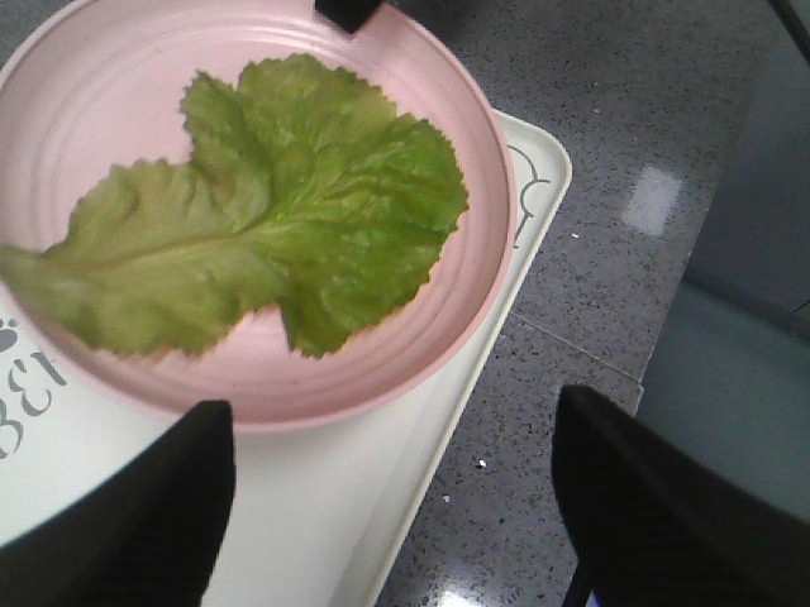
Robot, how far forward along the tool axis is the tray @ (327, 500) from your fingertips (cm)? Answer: About 13.4 cm, forward only.
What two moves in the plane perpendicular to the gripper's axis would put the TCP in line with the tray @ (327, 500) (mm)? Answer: The gripper should go 27 mm left and 134 mm down.
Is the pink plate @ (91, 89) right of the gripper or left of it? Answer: Left, judging by the image.
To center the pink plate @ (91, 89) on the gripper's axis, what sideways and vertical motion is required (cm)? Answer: It's 12.6 cm left and 4.7 cm up.
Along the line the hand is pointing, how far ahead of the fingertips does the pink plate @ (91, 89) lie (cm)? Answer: 18.7 cm or so.
